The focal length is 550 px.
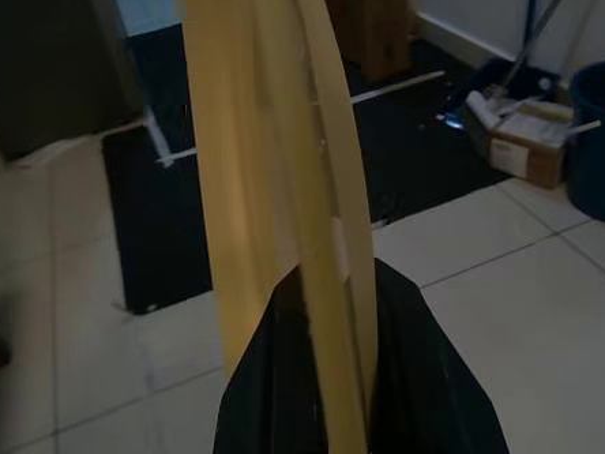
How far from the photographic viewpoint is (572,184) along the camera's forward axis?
1.22 meters

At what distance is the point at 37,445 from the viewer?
951 mm

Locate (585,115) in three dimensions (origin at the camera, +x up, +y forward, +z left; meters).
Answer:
(0.219, 1.104, -0.551)

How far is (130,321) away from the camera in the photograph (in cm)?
113.7

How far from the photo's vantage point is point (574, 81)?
1.15 m

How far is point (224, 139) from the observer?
177 millimetres

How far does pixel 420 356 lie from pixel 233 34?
0.11 meters

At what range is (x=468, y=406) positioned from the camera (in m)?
0.07

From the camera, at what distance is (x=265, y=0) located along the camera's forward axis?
62mm

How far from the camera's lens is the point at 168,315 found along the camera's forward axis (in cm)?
113.2

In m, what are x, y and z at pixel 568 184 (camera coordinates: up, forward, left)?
(0.093, 1.237, -0.580)

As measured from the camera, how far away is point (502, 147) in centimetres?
131.6

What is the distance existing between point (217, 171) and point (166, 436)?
0.86 metres

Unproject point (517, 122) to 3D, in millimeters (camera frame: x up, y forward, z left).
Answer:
(245, 1309, -498)

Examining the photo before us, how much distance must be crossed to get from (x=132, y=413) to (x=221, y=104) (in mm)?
922

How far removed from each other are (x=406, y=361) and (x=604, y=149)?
1.18 meters

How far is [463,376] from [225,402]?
31 millimetres

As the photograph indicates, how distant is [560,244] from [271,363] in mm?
1186
